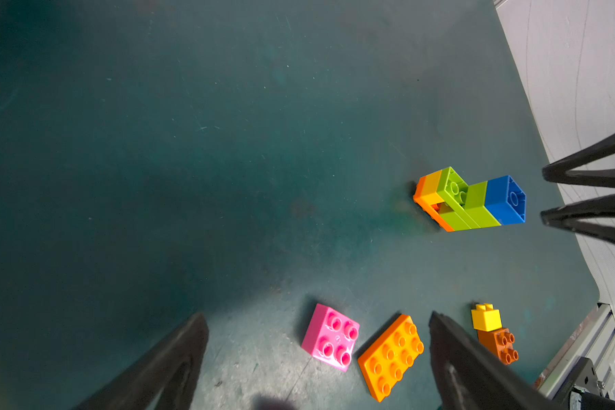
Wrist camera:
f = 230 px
Input: In 3D, how far are the fingertips from the long orange brick at 391,356?
Output: Roughly 13.3 cm
Input: Say how far the tool tip is from the pink brick at 331,337.
Output: Roughly 7.9 cm
